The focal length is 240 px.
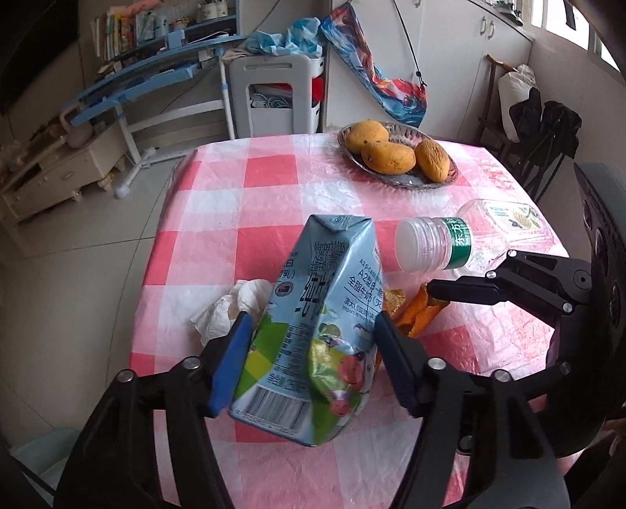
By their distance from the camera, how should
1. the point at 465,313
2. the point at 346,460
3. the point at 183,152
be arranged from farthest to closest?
1. the point at 183,152
2. the point at 465,313
3. the point at 346,460

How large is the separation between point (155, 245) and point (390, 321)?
193mm

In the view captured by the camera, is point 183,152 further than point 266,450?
Yes

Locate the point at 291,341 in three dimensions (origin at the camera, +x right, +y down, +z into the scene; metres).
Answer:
(-0.009, 0.039, 0.103)

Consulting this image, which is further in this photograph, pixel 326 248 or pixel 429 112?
pixel 429 112

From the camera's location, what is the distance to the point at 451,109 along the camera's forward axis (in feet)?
3.082

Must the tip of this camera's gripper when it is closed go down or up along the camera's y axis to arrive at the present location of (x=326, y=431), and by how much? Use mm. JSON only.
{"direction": "down", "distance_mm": 36}

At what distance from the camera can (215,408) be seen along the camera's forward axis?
0.062m

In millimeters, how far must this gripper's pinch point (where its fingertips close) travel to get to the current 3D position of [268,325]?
29

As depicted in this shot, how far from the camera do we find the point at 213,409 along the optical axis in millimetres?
60

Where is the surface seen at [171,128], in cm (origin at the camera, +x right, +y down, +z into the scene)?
(-80.4, -72.5, 107.7)

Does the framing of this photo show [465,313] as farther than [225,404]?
Yes

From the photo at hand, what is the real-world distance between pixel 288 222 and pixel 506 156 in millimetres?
1292

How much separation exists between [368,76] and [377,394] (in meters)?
1.059

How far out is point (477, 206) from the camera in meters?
0.152

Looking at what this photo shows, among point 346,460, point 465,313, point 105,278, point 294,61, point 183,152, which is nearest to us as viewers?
point 346,460

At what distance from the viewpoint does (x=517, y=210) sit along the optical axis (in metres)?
0.151

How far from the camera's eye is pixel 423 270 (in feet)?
0.485

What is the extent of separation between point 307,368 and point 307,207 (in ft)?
0.500

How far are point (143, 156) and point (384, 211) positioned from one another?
1420mm

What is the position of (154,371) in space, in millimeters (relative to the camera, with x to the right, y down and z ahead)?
(-104, 77, 121)

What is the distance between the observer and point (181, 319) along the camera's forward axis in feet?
0.478

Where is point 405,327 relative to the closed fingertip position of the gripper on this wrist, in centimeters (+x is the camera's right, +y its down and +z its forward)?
(5.8, 1.0, 0.6)

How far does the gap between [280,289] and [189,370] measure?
65 millimetres

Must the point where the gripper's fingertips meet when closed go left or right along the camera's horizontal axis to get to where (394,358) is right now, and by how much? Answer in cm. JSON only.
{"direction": "right", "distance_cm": 3.3}

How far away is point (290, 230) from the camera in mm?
199

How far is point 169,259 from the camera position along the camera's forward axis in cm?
17.3
